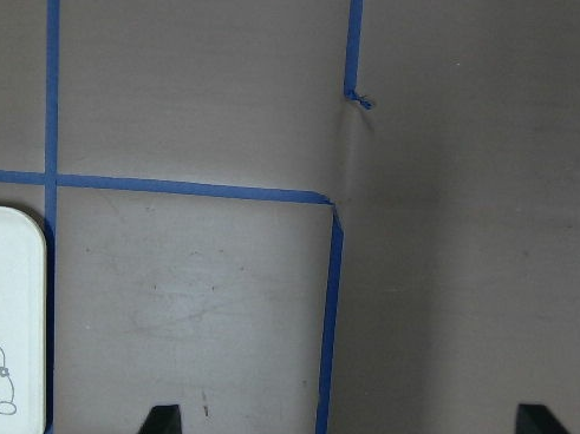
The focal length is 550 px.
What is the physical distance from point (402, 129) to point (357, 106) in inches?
1.62

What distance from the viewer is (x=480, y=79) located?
0.439 meters

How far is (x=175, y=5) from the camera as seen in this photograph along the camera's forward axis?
44.0 centimetres

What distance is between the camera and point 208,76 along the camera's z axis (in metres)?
0.446

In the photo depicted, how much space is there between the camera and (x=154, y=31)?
0.443m

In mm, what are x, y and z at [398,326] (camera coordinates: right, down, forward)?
(94, 94, 468)

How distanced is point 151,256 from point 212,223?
59 mm

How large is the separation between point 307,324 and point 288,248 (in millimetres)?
69

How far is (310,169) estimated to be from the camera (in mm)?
453

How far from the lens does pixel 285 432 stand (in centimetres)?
48.4

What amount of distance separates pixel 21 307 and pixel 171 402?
15.2cm

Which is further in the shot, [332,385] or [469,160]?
[332,385]

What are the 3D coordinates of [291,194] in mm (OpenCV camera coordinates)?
(1, -19, 457)

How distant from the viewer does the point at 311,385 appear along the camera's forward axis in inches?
18.81

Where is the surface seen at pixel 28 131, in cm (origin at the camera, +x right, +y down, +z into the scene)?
(-21.3, -7.0, 45.7)

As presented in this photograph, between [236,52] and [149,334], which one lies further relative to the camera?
[149,334]

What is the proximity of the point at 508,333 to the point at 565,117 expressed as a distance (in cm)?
18.8

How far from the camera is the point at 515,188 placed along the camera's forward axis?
45.0cm

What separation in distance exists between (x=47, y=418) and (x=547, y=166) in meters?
0.481

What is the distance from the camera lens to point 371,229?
45.8 cm
